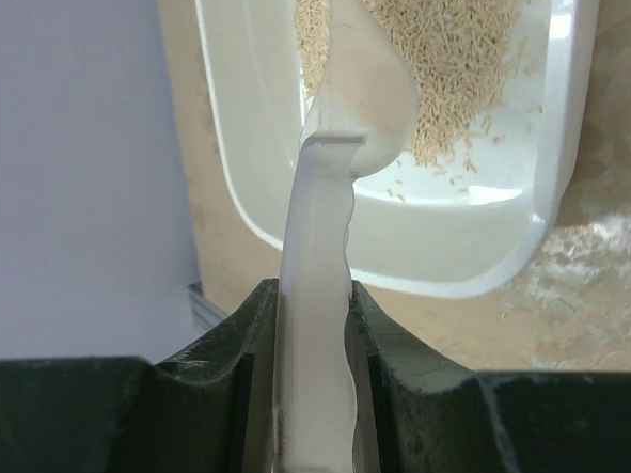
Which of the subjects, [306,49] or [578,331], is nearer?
[578,331]

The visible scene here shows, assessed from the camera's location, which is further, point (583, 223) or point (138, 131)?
point (138, 131)

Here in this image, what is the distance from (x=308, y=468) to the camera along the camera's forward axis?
0.340ft

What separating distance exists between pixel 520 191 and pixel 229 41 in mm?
252

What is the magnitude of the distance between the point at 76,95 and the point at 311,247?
577 millimetres

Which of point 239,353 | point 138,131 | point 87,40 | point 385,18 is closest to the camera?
point 239,353

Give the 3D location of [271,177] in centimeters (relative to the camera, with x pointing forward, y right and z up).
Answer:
(37.4, -3.9, 5.2)

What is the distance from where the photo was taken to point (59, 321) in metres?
0.612

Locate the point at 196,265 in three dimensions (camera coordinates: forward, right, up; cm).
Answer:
(73.3, -20.7, -5.0)

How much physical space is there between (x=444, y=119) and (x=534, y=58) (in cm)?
6.2

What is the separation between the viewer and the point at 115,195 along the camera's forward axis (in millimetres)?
626

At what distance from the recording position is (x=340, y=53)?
0.501 ft

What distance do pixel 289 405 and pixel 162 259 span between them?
0.630 metres

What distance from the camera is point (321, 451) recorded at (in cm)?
10.5

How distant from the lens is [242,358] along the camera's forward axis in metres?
0.080

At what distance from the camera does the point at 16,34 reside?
0.517 meters

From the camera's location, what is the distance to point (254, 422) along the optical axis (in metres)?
0.082

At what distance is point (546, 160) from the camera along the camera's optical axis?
0.156 m

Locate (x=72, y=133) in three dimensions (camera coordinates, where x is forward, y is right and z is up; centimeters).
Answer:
(57.5, -33.5, 14.1)

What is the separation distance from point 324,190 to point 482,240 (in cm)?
13.3

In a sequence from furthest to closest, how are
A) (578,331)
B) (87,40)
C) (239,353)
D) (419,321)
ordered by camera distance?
(87,40)
(419,321)
(578,331)
(239,353)

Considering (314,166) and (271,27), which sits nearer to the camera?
(314,166)

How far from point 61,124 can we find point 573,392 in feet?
2.182
